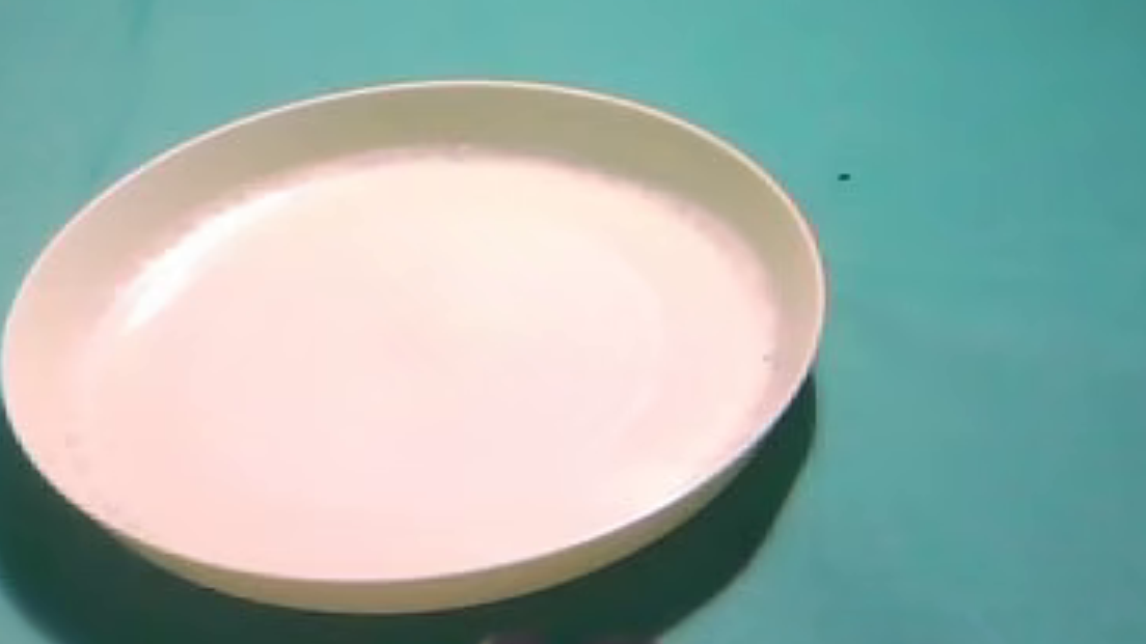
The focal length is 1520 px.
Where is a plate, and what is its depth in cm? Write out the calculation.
Location: (412, 334)
Endpoints: (1, 346), (817, 346)
Apparent span = 817 − 1 = 816 px
True span ≈ 17.7 cm
Depth = focal length × true span ÷ apparent span = 1520 × 17.7 ÷ 816 = 33.0 cm
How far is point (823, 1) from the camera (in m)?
0.498
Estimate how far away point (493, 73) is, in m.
0.470
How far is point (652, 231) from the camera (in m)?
0.391
